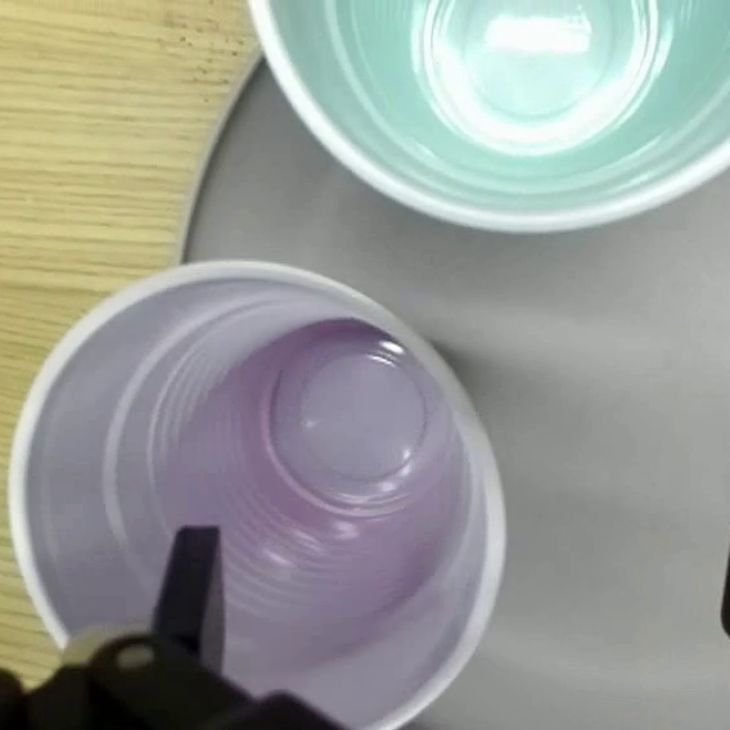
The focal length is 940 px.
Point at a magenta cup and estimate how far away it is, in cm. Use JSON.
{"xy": [247, 406], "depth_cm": 27.2}
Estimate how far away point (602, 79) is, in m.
0.25
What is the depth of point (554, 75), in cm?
25.1
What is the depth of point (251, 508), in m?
0.27
